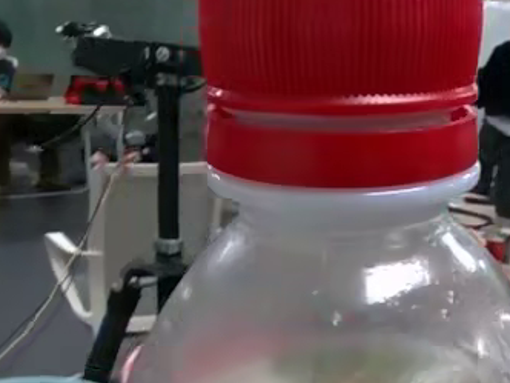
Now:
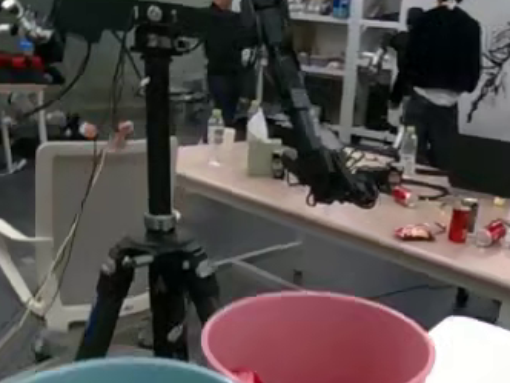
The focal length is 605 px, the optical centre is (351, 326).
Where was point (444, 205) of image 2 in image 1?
[486, 235]
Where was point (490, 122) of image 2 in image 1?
out of view
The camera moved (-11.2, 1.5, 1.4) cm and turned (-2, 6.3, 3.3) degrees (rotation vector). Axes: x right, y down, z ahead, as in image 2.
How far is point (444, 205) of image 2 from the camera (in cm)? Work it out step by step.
Same point in image 1: (486, 235)
Lens distortion: small
With the camera's turn undone = (486, 235) rotated by (2, -6.3, -3.3) degrees = (412, 209)
Shift in x = 412 − 444 = -32 px
Pixels from centre = 412 − 351 = 61 px
Depth = (focal length × move right − pixels from centre × move ahead) / shift = (605 × (-11.2) − 61 × 1.4) / (-32) = (-6776 − 85.4) / (-32) = -6861.4 / (-32) = 214.4 cm
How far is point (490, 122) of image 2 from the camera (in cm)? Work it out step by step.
Same point in image 1: out of view, so can't triangulate
Depth ≈ 606.3 cm
